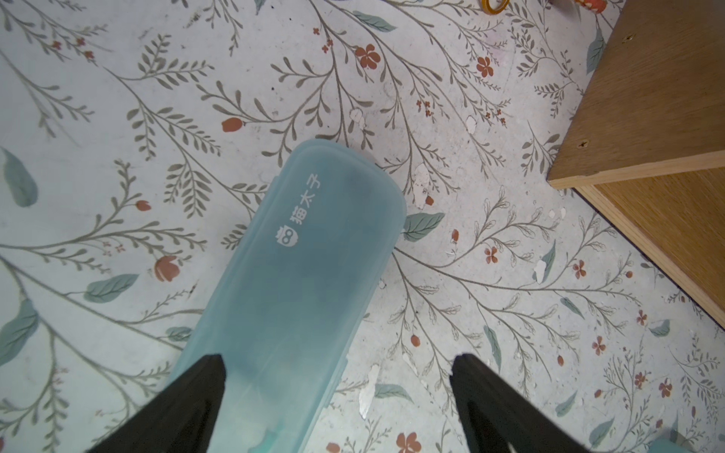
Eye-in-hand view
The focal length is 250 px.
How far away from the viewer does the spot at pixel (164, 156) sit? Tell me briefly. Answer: 13.1cm, roughly.
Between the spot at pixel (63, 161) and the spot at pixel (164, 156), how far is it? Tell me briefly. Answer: Roughly 4.3cm in a straight line.
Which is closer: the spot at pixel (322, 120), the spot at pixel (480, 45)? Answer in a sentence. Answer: The spot at pixel (322, 120) is closer to the camera.
